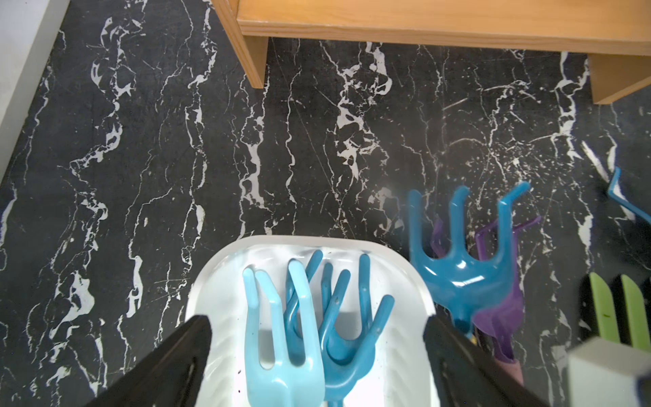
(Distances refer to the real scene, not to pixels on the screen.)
> From pixel (238, 283), how far is pixel (260, 184)?
8.7 centimeters
> depth of pixel (238, 283)
17.8 centimeters
> Depth reading at pixel (125, 337)?
20.5 centimeters
> How far into the scene is pixel (514, 174), counting from the camera?
21.8 centimeters
> Find the depth of pixel (83, 211).
22.1 centimeters
> What is the distance between the camera and pixel (260, 184)?
22.2 centimeters
> Distance from pixel (514, 174) to pixel (296, 165)?
21.1 centimeters
> Judging from the image, how far is pixel (95, 319) from pixel (125, 337)?
3.3 centimeters
